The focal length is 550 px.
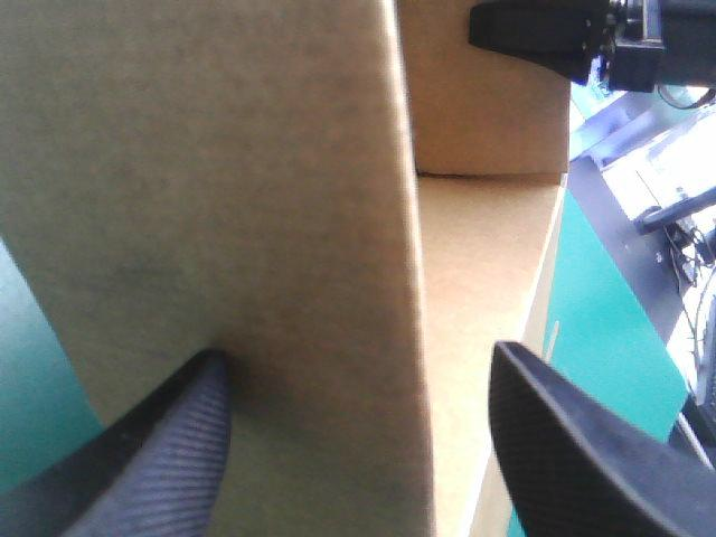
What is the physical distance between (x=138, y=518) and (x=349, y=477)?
0.058 metres

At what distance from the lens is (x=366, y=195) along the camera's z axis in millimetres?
86

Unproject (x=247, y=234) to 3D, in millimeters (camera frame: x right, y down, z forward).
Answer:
(-19, -1, 100)

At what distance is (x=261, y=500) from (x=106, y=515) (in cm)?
8.8

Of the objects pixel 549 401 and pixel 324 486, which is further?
pixel 324 486

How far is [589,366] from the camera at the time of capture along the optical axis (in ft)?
2.200

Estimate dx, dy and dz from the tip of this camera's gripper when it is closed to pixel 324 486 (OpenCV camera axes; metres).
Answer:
(-0.008, 0.025, 0.009)

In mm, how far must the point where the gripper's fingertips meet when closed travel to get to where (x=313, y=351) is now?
18

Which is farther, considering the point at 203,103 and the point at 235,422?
the point at 235,422

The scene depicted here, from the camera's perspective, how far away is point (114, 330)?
135 millimetres

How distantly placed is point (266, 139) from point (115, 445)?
5.1cm

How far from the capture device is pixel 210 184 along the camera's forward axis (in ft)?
0.321

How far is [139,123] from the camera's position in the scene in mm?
98

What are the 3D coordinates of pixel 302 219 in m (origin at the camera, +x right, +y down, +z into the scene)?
(-0.009, -0.004, 0.093)

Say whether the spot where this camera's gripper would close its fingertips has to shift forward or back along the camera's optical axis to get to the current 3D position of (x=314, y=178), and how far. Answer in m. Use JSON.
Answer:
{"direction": "back", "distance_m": 0.032}

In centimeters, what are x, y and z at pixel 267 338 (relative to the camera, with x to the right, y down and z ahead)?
(-1.7, 2.0, 11.2)

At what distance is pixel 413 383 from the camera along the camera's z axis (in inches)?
3.98

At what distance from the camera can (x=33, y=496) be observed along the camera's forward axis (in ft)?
0.219

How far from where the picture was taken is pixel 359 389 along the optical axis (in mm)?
107

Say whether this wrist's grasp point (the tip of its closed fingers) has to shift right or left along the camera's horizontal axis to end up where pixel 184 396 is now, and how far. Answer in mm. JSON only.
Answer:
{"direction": "left", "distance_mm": 30}

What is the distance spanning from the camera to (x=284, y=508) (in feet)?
0.463

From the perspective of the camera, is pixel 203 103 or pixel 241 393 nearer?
pixel 203 103

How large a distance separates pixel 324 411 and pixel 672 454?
6.3 cm

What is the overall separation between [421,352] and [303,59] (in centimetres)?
5.3
